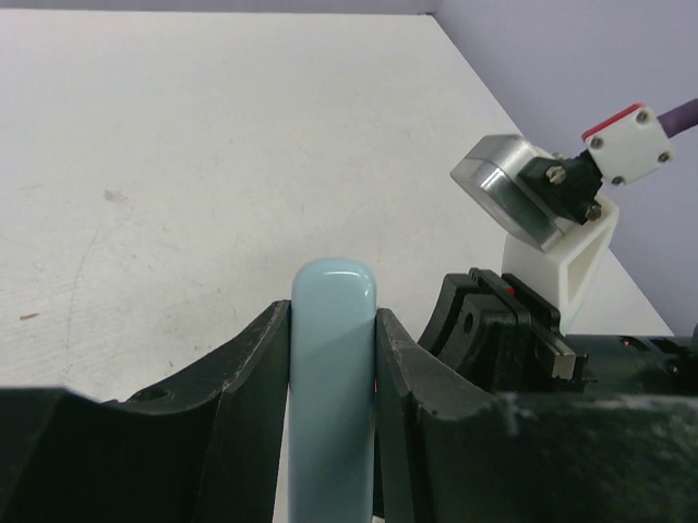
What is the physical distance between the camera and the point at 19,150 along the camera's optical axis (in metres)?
0.39

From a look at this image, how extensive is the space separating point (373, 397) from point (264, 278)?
0.35m

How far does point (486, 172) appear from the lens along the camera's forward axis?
0.15 metres

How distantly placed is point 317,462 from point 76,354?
0.29m

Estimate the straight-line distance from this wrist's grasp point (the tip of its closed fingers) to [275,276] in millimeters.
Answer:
281

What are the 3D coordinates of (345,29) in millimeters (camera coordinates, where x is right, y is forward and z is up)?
(-2, 661, 367)

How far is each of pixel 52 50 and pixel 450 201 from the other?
1.593 ft

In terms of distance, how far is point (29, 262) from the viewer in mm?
347

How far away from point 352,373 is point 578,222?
9.1cm

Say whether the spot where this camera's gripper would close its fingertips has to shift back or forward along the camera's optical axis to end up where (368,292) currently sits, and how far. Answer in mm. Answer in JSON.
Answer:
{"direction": "back", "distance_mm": 22}

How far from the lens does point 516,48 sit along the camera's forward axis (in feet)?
2.33

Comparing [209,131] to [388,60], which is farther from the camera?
[388,60]

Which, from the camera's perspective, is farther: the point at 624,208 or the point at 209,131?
the point at 624,208

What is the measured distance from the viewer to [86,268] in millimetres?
361

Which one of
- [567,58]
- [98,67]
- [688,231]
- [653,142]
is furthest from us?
[567,58]

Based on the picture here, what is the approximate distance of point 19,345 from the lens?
318 mm

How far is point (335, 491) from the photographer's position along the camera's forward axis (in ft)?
0.41

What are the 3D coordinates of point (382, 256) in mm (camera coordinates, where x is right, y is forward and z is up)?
(40, 481, 11)

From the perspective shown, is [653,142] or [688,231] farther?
[688,231]

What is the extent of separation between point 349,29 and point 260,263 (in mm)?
449

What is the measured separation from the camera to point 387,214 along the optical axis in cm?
51.5

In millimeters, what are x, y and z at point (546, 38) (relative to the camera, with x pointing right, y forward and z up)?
(315, 668, 359)

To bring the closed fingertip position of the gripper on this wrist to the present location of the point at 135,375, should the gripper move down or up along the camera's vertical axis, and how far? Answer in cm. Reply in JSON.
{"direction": "down", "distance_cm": 6.9}

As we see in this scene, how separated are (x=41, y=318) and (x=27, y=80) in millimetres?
257

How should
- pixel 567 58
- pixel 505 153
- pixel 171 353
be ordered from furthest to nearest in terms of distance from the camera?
pixel 567 58, pixel 171 353, pixel 505 153

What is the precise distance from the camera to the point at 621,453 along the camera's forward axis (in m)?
0.03

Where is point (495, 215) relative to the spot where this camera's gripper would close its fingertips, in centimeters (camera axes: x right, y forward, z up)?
(6.1, 1.2, 3.6)
